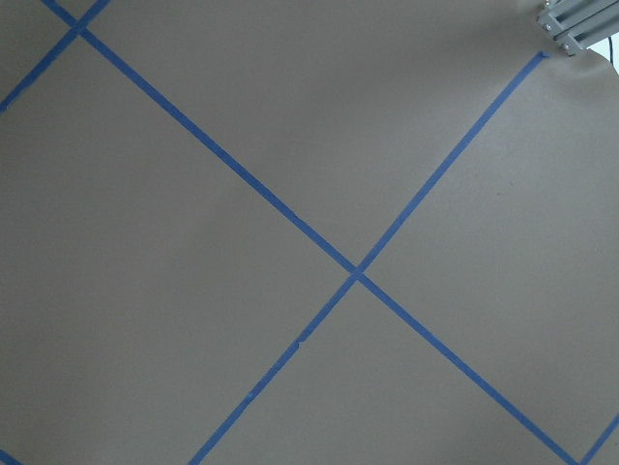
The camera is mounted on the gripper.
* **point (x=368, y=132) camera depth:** 20.4 inches.
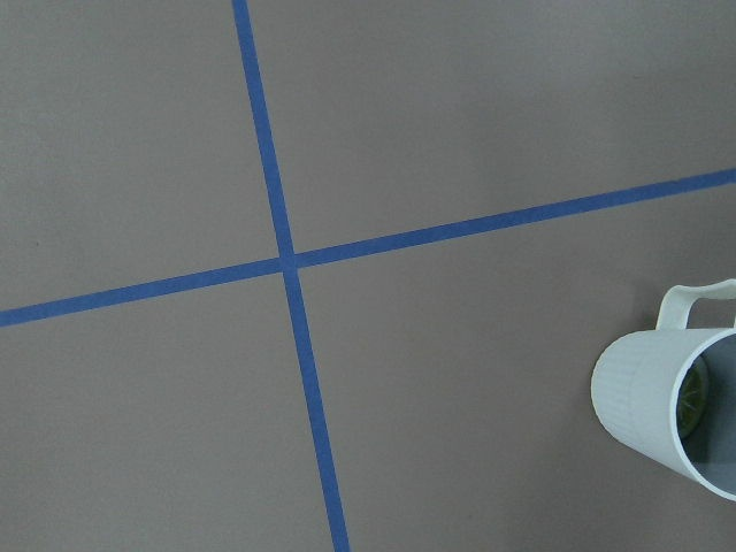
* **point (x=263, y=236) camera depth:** 13.7 inches.
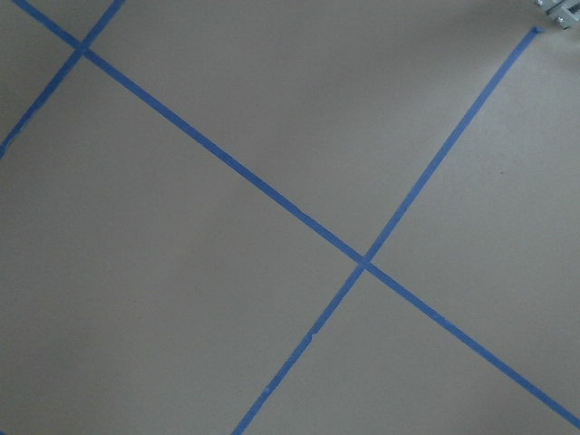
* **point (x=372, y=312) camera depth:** 19.4 inches.
